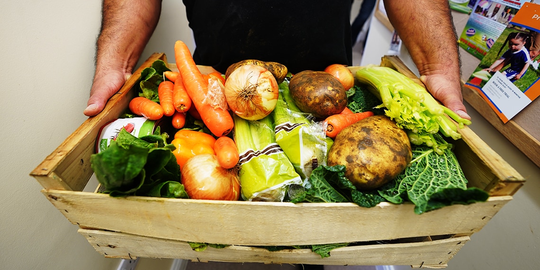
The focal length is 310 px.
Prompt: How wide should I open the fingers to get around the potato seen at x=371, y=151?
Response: About 9.6 centimeters.

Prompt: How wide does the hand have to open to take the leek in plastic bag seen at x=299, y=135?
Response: About 7.5 centimeters.

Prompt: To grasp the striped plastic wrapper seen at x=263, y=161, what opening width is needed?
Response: About 6.9 centimeters.

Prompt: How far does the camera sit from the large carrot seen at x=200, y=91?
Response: About 51.5 centimeters.

